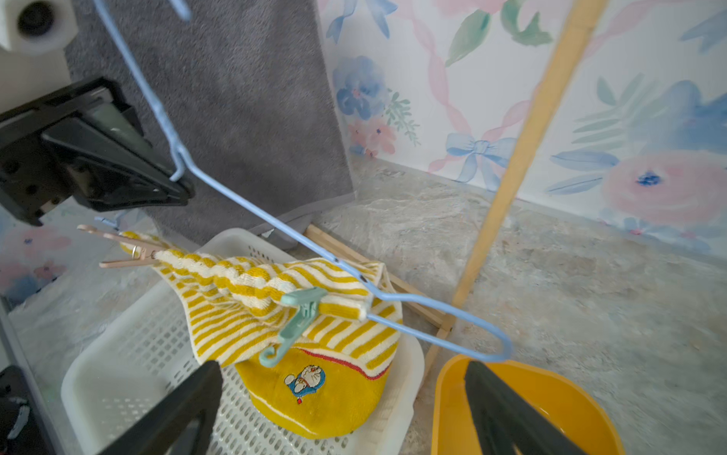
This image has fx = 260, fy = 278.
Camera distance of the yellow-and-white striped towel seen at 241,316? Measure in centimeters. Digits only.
21.7

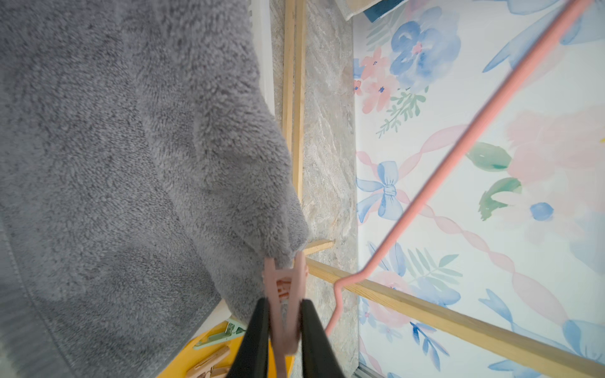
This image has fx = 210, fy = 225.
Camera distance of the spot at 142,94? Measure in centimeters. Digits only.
12.3

